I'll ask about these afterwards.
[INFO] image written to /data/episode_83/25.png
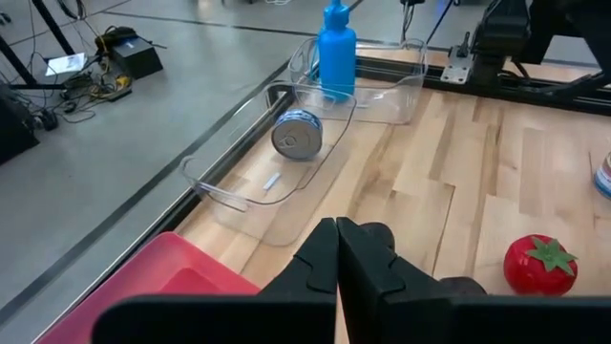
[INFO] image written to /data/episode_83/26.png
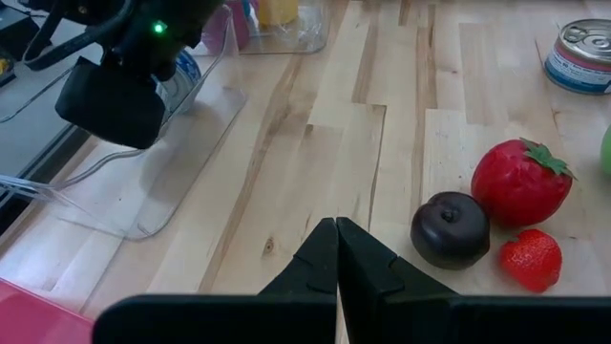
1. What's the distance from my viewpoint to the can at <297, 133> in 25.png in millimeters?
About 509 mm
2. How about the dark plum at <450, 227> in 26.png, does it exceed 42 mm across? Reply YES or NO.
YES
